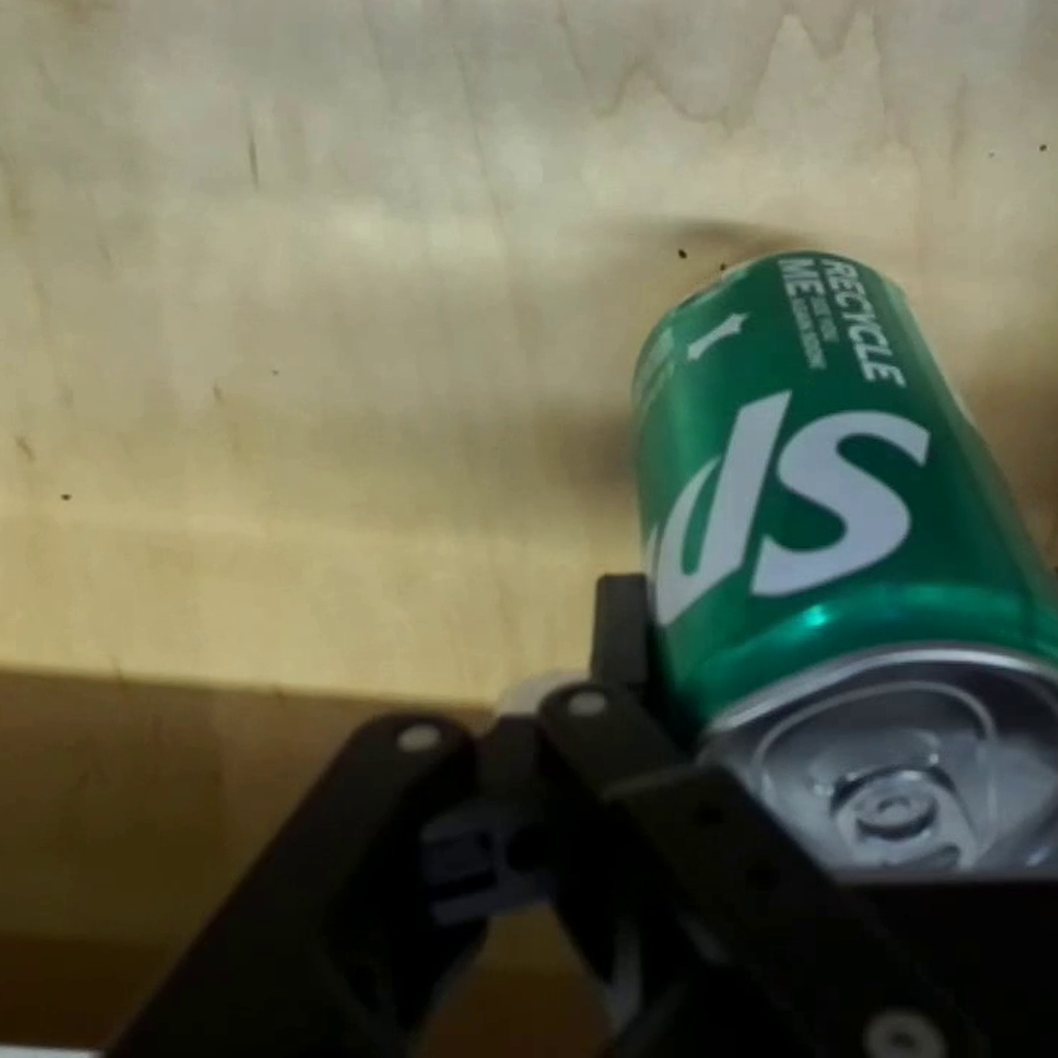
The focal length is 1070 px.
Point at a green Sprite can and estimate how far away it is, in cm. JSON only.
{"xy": [879, 659], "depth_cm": 12.2}
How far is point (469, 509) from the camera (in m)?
0.25
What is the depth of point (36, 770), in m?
0.29
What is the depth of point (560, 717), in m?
0.12
